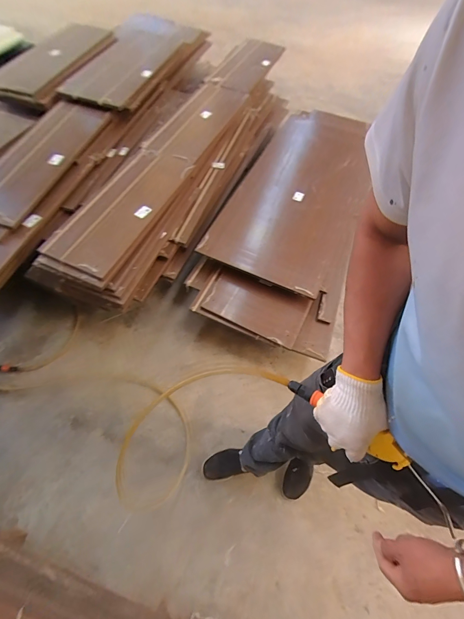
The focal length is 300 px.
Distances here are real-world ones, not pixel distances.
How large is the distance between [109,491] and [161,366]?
18.88 inches

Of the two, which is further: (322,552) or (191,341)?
(191,341)

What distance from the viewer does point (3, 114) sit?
1.299 meters

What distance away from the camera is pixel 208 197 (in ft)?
4.683

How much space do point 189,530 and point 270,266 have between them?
1008 mm

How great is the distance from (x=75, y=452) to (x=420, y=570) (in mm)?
1095

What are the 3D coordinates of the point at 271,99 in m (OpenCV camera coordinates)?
(0.268, -1.431, 2.022)

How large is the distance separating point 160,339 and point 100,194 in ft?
2.092

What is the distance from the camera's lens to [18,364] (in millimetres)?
1218

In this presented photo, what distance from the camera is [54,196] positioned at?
1.173m

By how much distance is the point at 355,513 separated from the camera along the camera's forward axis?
1.042 m

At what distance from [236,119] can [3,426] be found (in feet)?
5.942

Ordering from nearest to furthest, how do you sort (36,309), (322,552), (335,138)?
1. (322,552)
2. (36,309)
3. (335,138)

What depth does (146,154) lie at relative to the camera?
1288mm

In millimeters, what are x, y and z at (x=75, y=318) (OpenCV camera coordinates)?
(-707, 41, 1333)

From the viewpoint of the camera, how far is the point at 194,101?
148.6 cm

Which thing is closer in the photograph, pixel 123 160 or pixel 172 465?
pixel 172 465

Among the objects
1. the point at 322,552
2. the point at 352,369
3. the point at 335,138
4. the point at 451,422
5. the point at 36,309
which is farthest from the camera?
the point at 335,138

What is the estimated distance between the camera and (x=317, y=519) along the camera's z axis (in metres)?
1.047

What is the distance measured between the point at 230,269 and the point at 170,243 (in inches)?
10.83

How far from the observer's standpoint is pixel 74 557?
940 millimetres

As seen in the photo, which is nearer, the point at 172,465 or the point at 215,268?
the point at 172,465

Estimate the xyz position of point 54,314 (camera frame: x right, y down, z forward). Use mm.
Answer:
(-782, 21, 1302)
